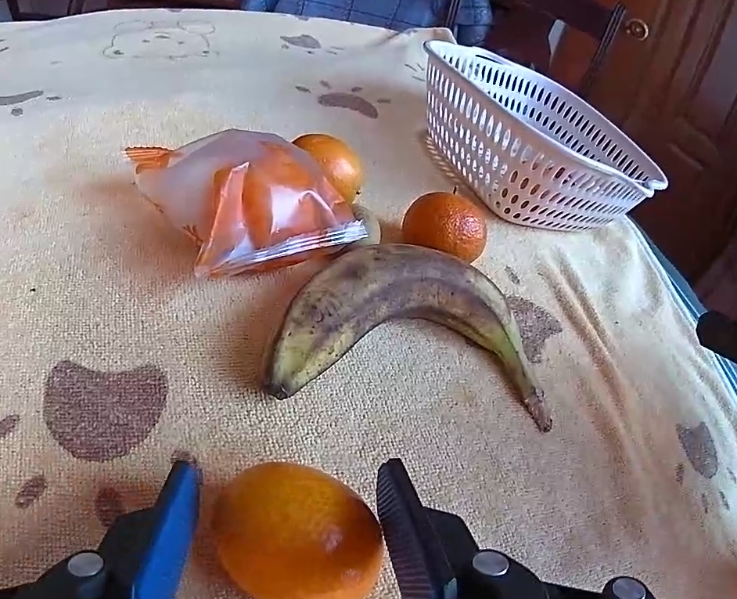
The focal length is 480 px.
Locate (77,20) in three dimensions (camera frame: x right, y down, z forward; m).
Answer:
(-0.273, -0.293, 0.360)

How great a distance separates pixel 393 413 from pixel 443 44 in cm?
27.8

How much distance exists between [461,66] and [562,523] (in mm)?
321

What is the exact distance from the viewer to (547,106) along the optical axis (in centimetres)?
37.8

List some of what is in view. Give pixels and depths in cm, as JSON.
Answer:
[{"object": "spotted banana", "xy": [409, 302], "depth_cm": 18.8}, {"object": "mandarin", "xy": [445, 225], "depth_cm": 21.3}, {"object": "orange", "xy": [299, 540], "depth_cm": 9.7}, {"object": "white basket", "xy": [526, 162], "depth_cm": 25.0}]

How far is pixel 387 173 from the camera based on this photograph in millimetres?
290

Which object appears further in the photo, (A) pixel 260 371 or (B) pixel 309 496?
(A) pixel 260 371

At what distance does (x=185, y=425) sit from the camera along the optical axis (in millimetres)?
139

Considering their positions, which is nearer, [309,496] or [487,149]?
[309,496]

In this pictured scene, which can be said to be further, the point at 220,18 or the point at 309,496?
the point at 220,18

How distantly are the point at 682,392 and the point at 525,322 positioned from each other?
0.123 m

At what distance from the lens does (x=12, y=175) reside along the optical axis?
19.1cm

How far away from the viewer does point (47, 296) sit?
0.154m

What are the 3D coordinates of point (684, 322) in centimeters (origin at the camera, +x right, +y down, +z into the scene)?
(23.6, 1.0, 30.1)

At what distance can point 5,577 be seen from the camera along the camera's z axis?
8.4 cm

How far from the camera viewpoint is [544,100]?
0.376 metres

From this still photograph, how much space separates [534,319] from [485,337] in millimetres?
52

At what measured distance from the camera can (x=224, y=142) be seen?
0.178 meters
